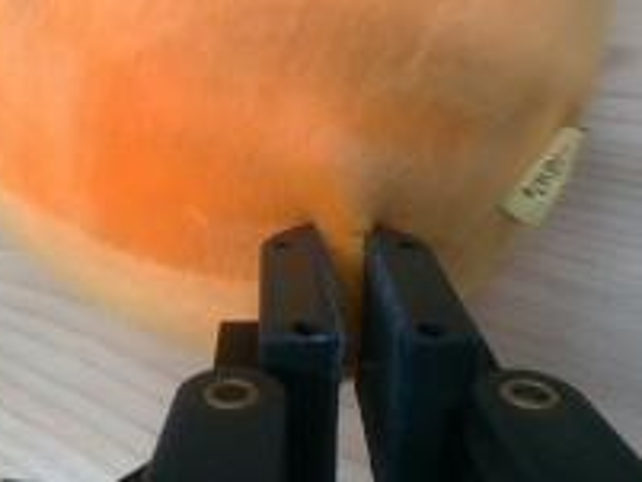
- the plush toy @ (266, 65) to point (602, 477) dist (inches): 4.6
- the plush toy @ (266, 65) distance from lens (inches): 6.1
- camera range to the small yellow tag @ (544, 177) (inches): 6.4
